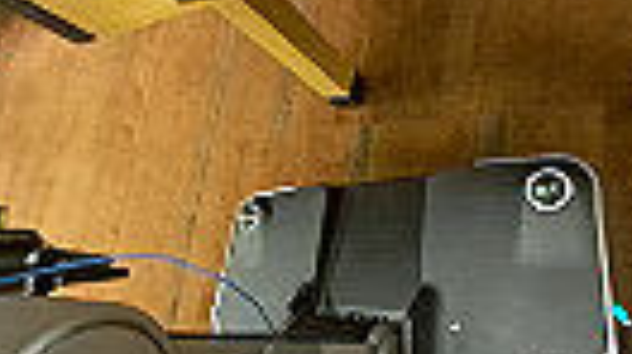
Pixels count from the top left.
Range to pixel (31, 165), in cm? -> 234.2 cm
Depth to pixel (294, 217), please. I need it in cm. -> 79.0 cm
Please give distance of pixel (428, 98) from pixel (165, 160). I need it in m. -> 1.018 m
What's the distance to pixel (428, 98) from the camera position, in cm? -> 101.5 cm
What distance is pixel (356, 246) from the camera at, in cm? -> 72.2 cm
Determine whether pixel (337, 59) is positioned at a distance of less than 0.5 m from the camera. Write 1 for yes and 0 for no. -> 0
